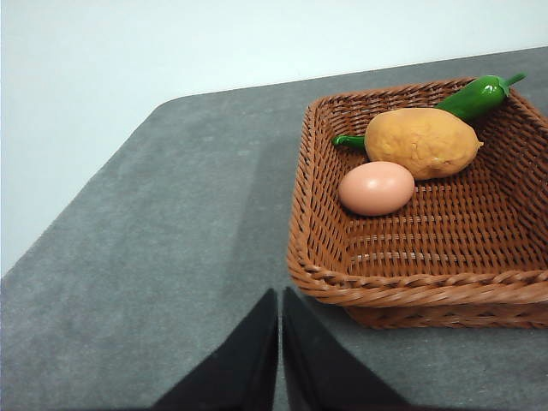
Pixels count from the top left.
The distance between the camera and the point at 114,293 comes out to 30.6cm.
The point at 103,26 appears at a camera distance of 66.2cm.
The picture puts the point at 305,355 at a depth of 8.2cm.
